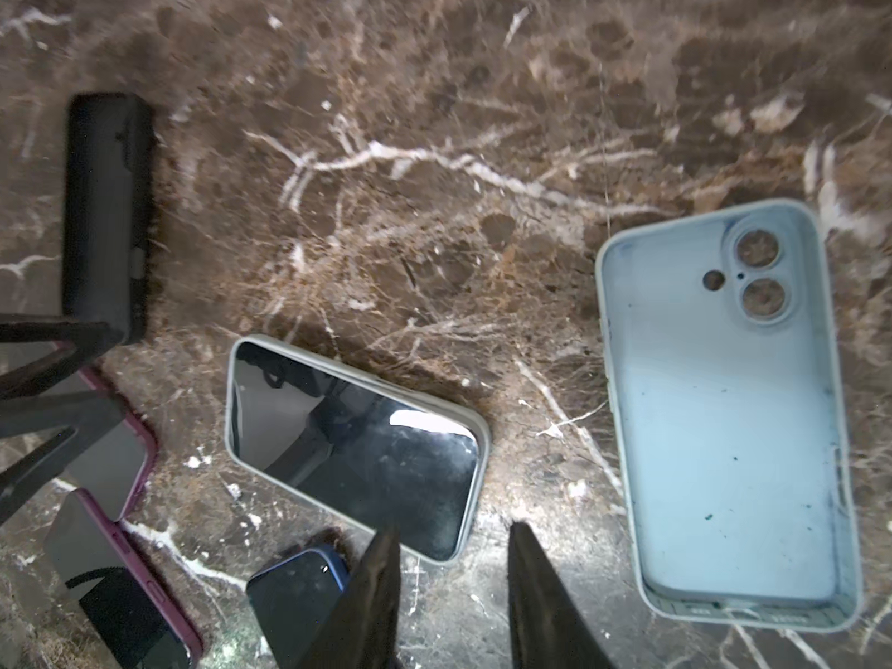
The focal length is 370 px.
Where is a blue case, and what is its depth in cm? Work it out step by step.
Location: (727, 402)
Opposite edges: (704, 215), (753, 625)
Span in the image = sqrt((753 - 704)**2 + (625 - 215)**2) = 413 px
True span ~ 15.2 cm
Depth = focal length * true span / span in the image = 370 * 15.2 / 413 = 13.6 cm
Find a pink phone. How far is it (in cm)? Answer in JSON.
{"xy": [143, 628], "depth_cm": 25.6}
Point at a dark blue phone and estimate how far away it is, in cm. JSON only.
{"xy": [292, 591], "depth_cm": 21.2}
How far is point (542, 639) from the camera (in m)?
0.061
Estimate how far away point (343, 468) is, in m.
0.196
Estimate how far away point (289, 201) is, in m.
0.209
